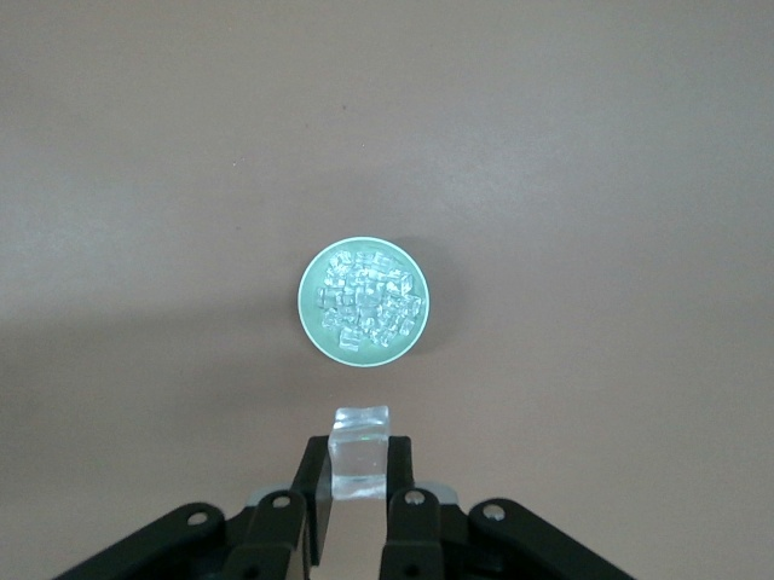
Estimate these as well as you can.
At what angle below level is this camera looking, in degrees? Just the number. 82
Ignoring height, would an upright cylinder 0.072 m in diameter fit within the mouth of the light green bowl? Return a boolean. True
